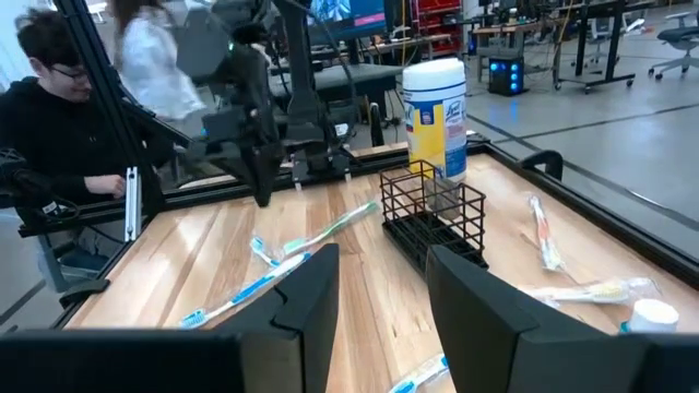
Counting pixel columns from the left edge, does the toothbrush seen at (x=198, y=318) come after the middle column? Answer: no
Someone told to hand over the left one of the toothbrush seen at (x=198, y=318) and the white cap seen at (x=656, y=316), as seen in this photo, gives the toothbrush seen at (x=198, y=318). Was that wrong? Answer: no
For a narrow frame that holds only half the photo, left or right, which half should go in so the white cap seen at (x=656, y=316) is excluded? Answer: left
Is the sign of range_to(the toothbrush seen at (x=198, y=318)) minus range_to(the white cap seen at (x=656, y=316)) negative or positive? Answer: positive
